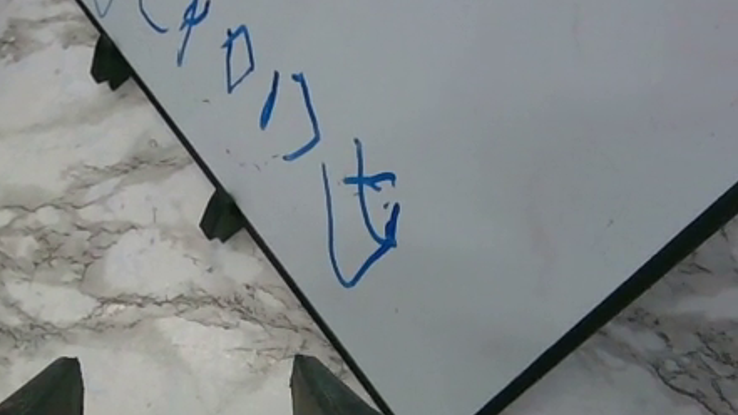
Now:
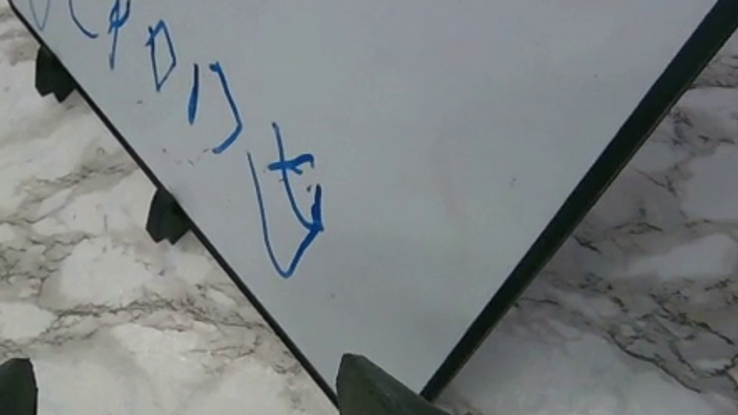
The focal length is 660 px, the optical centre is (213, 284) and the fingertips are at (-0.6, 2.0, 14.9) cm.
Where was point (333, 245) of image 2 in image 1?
[405, 261]
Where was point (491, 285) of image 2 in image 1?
[570, 318]
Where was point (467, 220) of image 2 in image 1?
[555, 254]
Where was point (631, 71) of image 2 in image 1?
out of view
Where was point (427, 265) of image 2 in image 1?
[505, 292]
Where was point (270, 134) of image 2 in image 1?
[350, 149]
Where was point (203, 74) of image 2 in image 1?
[283, 82]
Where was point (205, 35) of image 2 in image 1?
[290, 45]
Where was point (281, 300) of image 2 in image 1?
[340, 308]
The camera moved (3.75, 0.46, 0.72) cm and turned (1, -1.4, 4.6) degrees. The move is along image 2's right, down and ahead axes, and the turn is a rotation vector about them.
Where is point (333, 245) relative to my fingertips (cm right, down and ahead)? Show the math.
Match in image 1: (405, 261)
Lens distortion: small
Without the rotation = (405, 261) rotated by (-1, 1.4, -4.6) degrees = (420, 256)
Disparity in x = 420 - 333 = 87 px
Pixels from centre = 420 - 213 = 207 px
Depth = (focal length · move right - pixels from centre · move ahead) / disparity = (660 · 3.75 - 207 · 0.72) / 87 = (2475 - 149.04) / 87 = 2325.96 / 87 = 26.7 cm
Right of the camera = (x - centre x) · depth / focal length = (333 - 213) · 26.7 / 660 = 4.9 cm
Down from the camera = (y - centre y) · depth / focal length = (245 - 284) · 26.7 / 660 = -1.6 cm
From the fingertips = (right, down, depth) - fingertips = (4.9, -1.6, 26.7) - (-0.6, 2.0, 14.9) = (5.5, -3.6, 11.8) cm
Would the fingertips close on that exact spot? no
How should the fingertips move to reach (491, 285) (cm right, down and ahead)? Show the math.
Match in image 1: (570, 318)
Lens distortion: small
Without the rotation = (570, 318) rotated by (-1, 1.4, -4.6) degrees = (593, 300)
Disparity in x = 593 - 491 = 102 px
Pixels from centre = 593 - 213 = 380 px
Depth = (focal length · move right - pixels from centre · move ahead) / disparity = (660 · 3.75 - 380 · 0.72) / 102 = (2475 - 273.6) / 102 = 2201.4 / 102 = 21.6 cm
Right of the camera = (x - centre x) · depth / focal length = (491 - 213) · 21.6 / 660 = 9.1 cm
Down from the camera = (y - centre y) · depth / focal length = (285 - 284) · 21.6 / 660 = 0.0 cm
From the fingertips = (right, down, depth) - fingertips = (9.1, 0.0, 21.6) - (-0.6, 2.0, 14.9) = (9.7, -2.0, 6.7) cm
Would the fingertips close on that exact spot? no
